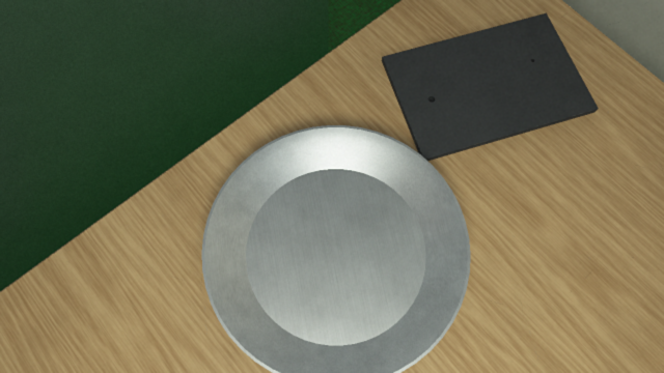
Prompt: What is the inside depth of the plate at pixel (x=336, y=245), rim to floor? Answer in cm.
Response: Roughly 2.8 centimeters

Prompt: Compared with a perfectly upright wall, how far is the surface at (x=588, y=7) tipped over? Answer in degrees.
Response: Roughly 0°

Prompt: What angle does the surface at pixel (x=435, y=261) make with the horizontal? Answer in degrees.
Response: Roughly 36°

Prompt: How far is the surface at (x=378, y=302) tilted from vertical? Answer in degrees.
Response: Roughly 90°

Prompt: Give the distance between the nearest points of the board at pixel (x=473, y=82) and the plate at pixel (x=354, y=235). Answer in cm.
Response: Roughly 2.1 centimeters

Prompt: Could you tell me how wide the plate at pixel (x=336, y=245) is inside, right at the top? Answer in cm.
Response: Roughly 25.2 centimeters

